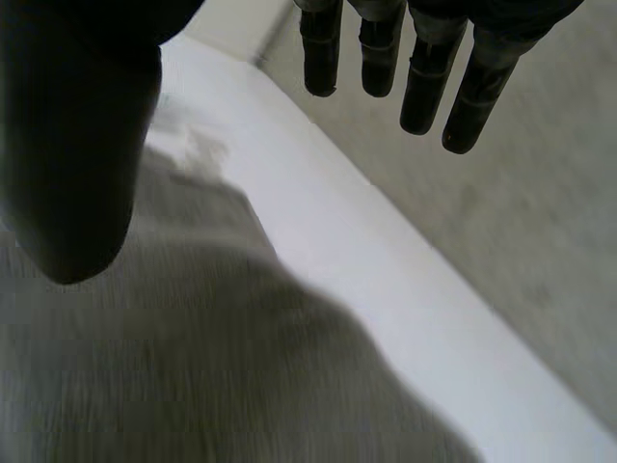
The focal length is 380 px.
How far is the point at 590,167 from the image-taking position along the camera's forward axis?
529 mm

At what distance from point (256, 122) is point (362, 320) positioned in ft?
1.28

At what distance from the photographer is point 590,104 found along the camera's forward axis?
1.734ft

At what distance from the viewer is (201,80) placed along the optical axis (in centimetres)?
62.4

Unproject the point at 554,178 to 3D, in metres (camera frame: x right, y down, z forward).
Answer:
(0.368, -0.073, 0.556)

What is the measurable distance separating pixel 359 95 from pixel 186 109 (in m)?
0.38

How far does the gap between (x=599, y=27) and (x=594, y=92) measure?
0.09 meters

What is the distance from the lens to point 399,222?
662 millimetres

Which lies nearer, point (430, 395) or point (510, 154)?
point (430, 395)

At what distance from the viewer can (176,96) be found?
519 millimetres

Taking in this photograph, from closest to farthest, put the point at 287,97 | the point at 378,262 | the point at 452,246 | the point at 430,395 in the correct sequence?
the point at 430,395 → the point at 378,262 → the point at 452,246 → the point at 287,97

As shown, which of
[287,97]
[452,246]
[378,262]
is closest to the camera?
[378,262]

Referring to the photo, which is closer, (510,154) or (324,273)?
(324,273)

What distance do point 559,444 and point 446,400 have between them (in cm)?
17.9

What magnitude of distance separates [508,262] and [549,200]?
11.1cm

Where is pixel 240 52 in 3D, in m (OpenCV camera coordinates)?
(-0.151, -0.411, 0.884)

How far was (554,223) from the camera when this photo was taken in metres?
0.56

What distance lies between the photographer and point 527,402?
17.26 inches

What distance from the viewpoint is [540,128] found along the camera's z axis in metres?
0.57

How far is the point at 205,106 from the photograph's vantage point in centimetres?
55.1

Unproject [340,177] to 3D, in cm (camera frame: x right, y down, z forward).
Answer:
(6.1, -8.6, 65.2)

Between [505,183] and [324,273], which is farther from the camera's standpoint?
[505,183]

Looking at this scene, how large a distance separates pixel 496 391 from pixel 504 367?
0.07 m
